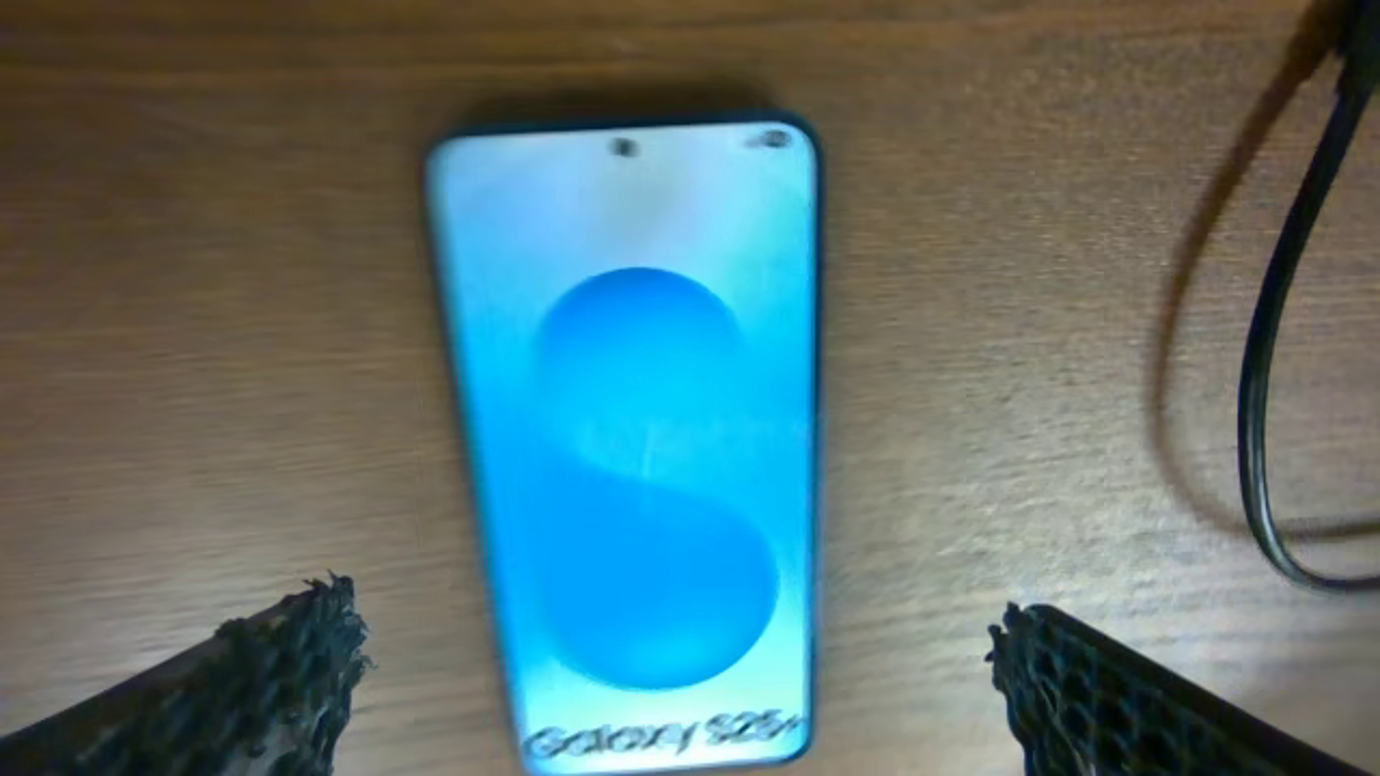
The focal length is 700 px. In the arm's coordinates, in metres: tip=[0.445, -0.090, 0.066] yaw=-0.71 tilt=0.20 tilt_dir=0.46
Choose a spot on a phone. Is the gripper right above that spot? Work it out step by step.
Phone: pixel (630, 233)
Spot straight below the gripper: (664, 462)
Error right in the picture: about -0.007 m
Error up in the picture: about 0.049 m
Picture right, in the arm's axes = (cos(yaw), sin(yaw)) = (cos(-0.71), sin(-0.71)) = (0.758, -0.652)
Picture up, in the arm's axes = (-sin(yaw), cos(yaw)) = (0.652, 0.758)
Move = error right * picture right + error up * picture up = -0.007 * (0.758, -0.652) + 0.049 * (0.652, 0.758) = (0.027, 0.042) m
Target = tip + move = (0.445, -0.090) + (0.027, 0.042) = (0.472, -0.048) m
Length of the move = sqrt(0.027^2 + 0.042^2) = 0.050 m
Lined up (within 0.02 m)? 0.050 >= 0.02, so no
